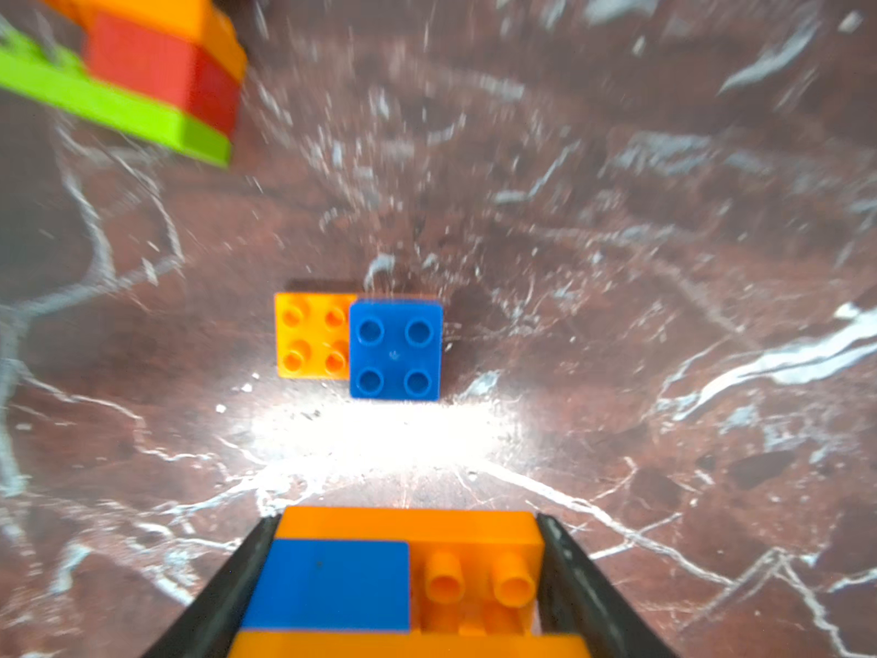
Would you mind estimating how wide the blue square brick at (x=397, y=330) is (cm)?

3.2 cm

